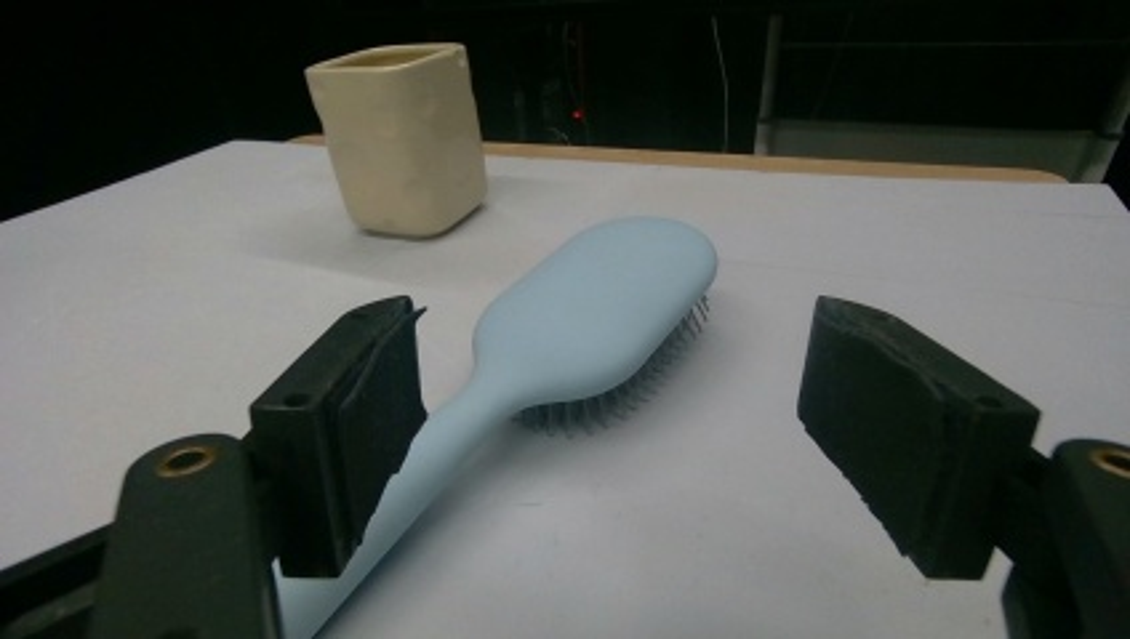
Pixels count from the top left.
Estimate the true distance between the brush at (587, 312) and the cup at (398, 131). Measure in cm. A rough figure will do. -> 19
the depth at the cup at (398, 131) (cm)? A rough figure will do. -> 33
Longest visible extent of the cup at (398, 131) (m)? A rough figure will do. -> 0.13
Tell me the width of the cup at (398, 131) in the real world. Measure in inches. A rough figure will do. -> 4
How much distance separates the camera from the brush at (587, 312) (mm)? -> 213
